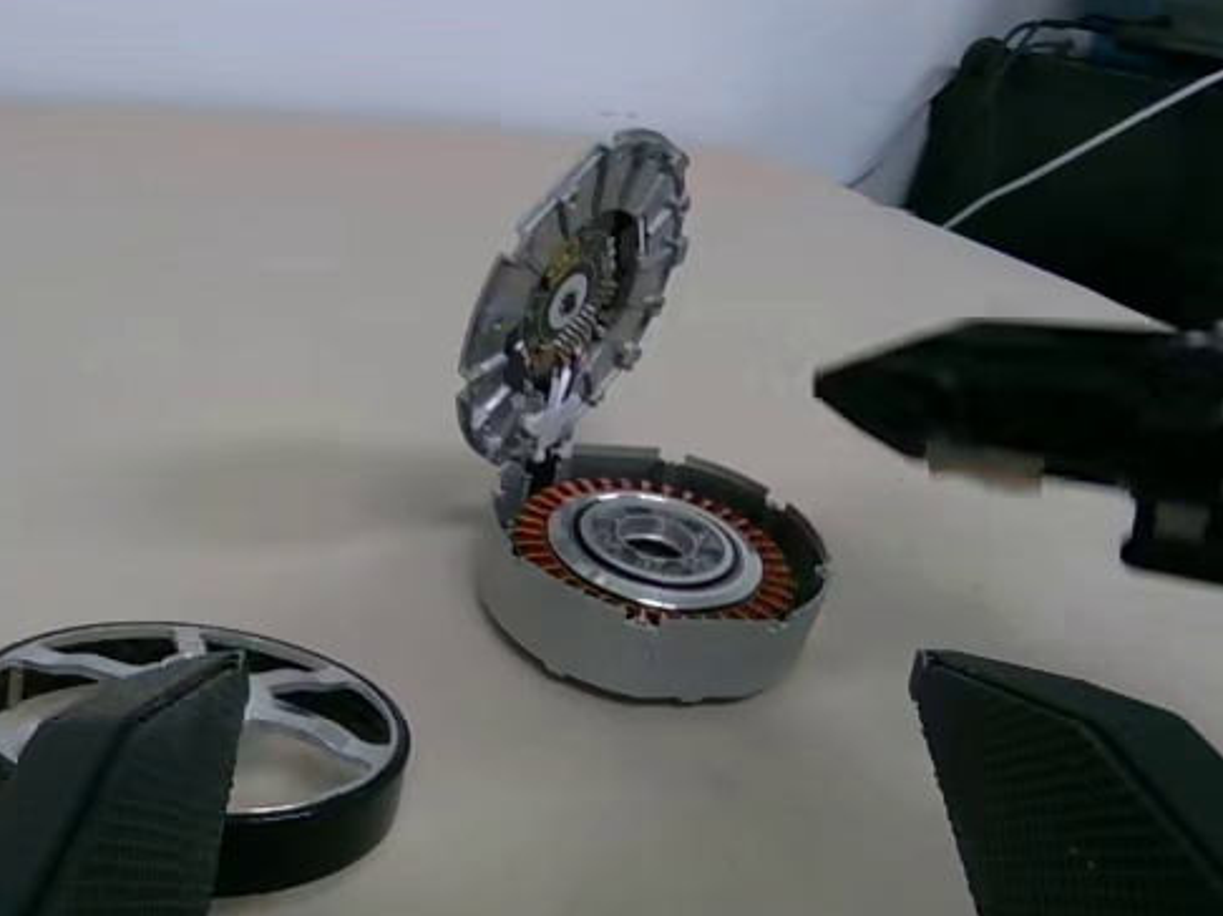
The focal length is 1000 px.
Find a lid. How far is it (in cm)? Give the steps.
Position in the image: (577, 295)
Edges: (491, 461), (654, 135)
Apparent size = sqrt((654 - 491)^2 + (461 - 135)^2) = 364 px
True size: about 8.8 cm
Depth = focal length * true size / apparent size = 1000 * 8.8 / 364 = 24.2 cm
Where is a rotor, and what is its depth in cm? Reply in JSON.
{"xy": [308, 846], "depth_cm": 17.1}
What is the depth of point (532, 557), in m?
0.26
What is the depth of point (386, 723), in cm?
20.1
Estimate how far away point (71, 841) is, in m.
0.06
